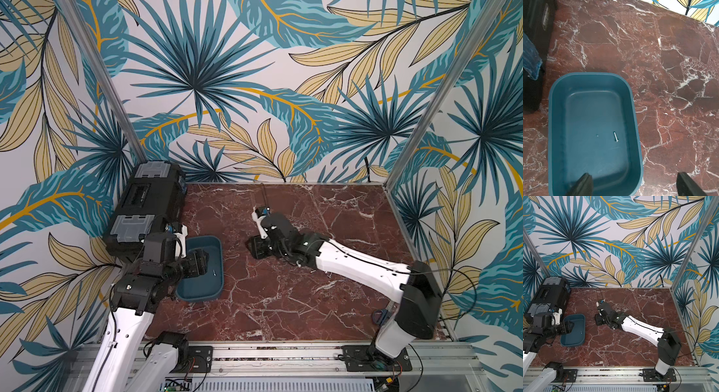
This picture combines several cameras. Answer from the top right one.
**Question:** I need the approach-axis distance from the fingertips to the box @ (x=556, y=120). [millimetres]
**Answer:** 142 mm.

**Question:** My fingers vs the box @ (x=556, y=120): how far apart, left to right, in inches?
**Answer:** 6 in to the left.

